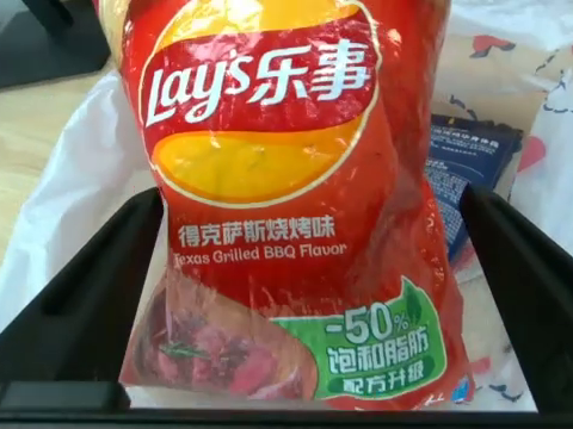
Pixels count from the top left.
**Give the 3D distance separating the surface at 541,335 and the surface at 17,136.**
about 46.8 centimeters

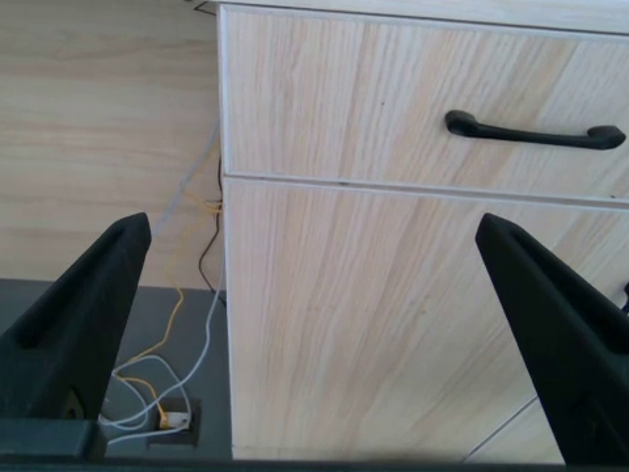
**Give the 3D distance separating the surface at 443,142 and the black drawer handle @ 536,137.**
about 5.9 centimeters

